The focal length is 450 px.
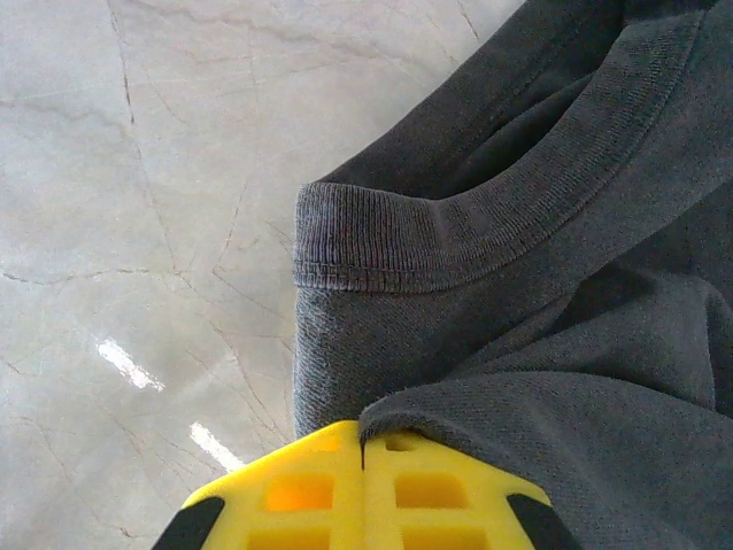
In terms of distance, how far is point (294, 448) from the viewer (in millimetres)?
77

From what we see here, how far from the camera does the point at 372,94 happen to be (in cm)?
18.4

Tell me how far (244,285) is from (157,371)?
0.049 meters

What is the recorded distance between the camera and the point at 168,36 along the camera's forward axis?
0.563 ft

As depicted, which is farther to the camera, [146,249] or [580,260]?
[146,249]

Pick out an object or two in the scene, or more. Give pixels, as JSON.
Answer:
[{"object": "ribbed collar", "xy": [458, 241]}]

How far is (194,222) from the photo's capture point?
0.585 ft

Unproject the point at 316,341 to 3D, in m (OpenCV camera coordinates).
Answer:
(-0.013, 0.017, 0.118)

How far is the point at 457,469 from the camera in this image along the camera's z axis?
7.0 centimetres

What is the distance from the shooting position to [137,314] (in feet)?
0.584

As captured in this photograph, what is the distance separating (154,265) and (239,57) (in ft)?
0.291

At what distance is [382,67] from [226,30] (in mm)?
62

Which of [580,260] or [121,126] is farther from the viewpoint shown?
[121,126]

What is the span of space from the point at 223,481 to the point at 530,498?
0.044 m

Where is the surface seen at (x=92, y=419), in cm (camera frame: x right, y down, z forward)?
(-11.1, 5.9, 17.9)

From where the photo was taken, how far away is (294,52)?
178 millimetres

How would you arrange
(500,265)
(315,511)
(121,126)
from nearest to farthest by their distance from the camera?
1. (315,511)
2. (500,265)
3. (121,126)

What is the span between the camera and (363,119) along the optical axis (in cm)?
18.4
